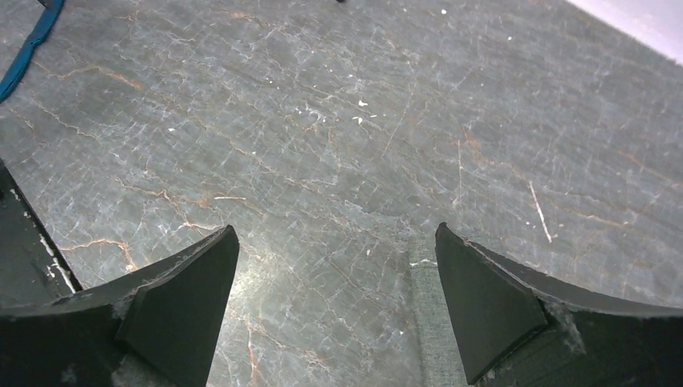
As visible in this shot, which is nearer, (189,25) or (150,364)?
(150,364)

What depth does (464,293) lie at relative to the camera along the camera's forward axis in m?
0.12

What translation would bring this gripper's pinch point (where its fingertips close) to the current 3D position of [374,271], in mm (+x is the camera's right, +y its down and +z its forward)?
(35, 58, 189)

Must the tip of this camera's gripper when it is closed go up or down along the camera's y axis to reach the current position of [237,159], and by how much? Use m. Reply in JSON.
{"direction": "up", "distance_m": 0.056}

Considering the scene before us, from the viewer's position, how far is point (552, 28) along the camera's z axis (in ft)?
1.57

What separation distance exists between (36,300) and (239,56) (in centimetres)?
34.4

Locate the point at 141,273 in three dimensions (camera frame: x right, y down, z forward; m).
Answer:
(-0.053, 0.021, 0.093)

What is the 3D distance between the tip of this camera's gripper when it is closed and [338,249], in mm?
201

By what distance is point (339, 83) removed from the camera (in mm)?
435

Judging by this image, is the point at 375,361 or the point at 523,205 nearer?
the point at 375,361

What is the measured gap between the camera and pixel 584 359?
0.197 ft

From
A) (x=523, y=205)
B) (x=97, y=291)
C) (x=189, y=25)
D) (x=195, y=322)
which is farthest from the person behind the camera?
(x=189, y=25)

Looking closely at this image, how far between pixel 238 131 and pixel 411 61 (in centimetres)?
23.8

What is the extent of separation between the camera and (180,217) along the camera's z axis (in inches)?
14.18

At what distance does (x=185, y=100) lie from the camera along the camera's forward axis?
1.386ft

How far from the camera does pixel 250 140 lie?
399 mm

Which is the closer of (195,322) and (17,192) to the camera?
(195,322)

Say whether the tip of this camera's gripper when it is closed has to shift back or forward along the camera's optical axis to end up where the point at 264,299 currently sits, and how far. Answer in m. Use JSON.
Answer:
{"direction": "forward", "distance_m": 0.177}

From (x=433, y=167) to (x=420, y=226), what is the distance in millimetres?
72

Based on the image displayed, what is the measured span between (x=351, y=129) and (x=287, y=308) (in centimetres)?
20.9

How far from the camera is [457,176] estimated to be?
0.38 m

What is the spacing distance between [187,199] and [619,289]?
1.452ft

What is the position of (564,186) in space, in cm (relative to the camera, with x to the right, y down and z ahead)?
(24.5, -0.9, 37.8)

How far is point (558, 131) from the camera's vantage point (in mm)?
408

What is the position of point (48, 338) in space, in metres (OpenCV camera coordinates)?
(-0.045, 0.022, 0.053)

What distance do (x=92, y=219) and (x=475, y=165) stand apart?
414mm

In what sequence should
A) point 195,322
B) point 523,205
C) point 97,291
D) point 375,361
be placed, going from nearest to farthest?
point 97,291 < point 195,322 < point 375,361 < point 523,205
